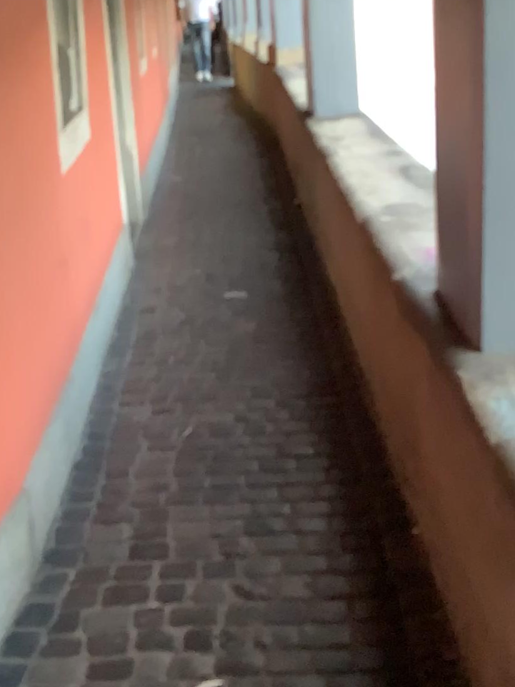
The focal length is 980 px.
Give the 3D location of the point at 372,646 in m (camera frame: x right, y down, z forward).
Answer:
(0.25, 0.66, 2.19)

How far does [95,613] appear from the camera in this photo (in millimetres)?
2326

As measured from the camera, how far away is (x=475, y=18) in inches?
76.7

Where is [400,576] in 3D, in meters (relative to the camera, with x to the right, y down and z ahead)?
(0.35, 0.56, 2.44)

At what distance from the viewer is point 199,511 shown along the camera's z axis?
9.07 ft

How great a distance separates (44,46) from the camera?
2.95 metres

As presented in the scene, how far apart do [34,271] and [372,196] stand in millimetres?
1687

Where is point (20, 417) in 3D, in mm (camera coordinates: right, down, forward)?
(-615, 190, 2555)

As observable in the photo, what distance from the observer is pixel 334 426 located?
3229mm

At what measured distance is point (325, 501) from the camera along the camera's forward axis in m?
2.79

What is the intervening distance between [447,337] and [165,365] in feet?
5.99

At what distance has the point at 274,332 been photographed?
413cm

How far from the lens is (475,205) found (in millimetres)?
2080

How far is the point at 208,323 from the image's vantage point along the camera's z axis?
428cm

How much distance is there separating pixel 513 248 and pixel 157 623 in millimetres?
1166
